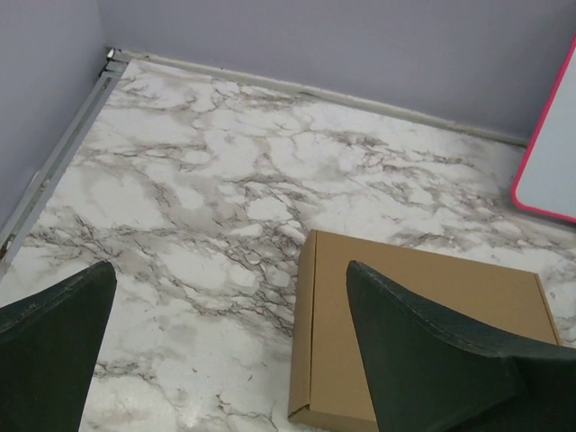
1. How far to go forward till I'm level with the box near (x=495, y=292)? (in m) A rough figure will do.
approx. 0.12 metres
2. Tell me the sideways offset of the box relative to the end effector. (in m) A rough figure will do.
right by 0.27 metres
